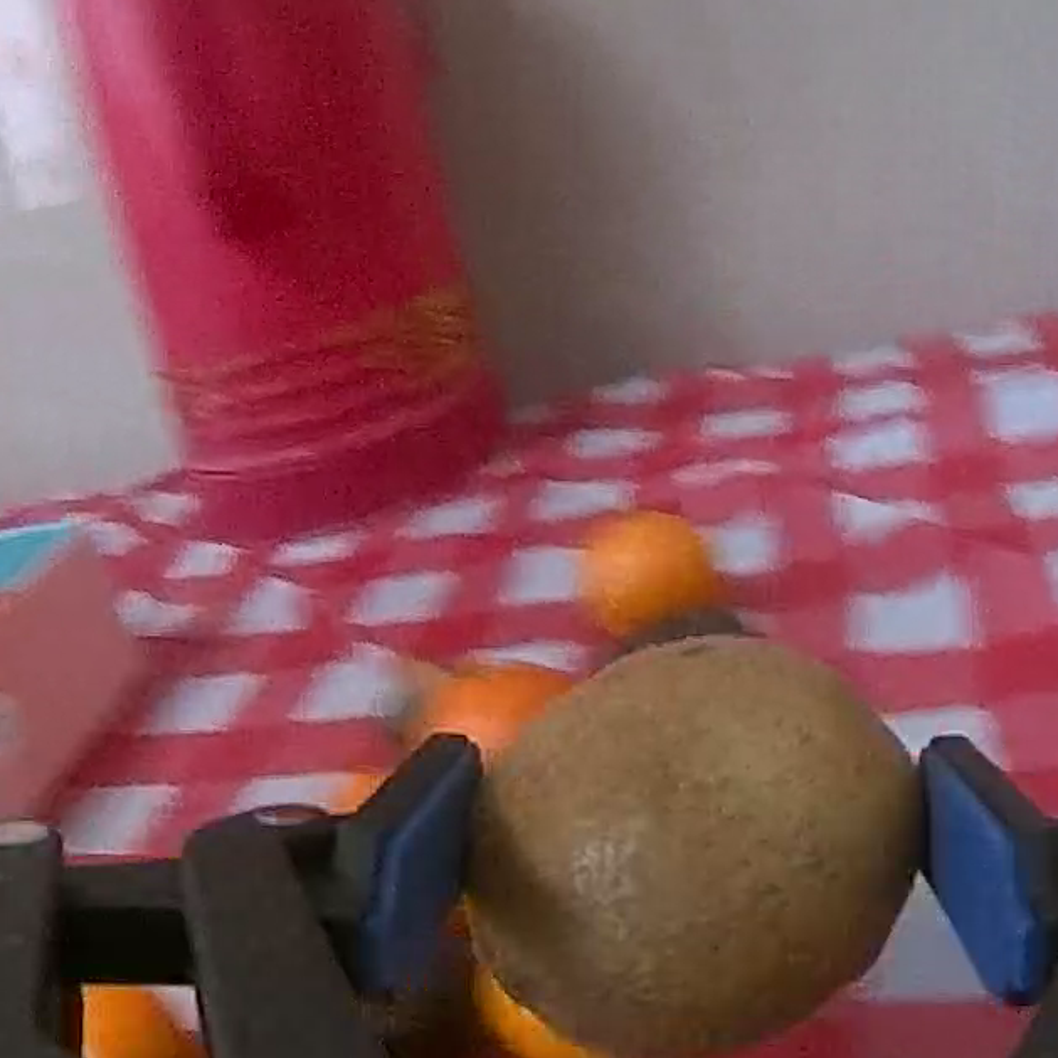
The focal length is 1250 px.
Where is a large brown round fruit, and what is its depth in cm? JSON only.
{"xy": [700, 836], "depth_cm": 11.0}
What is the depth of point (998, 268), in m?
0.58
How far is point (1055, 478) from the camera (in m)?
0.39
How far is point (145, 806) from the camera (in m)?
0.31
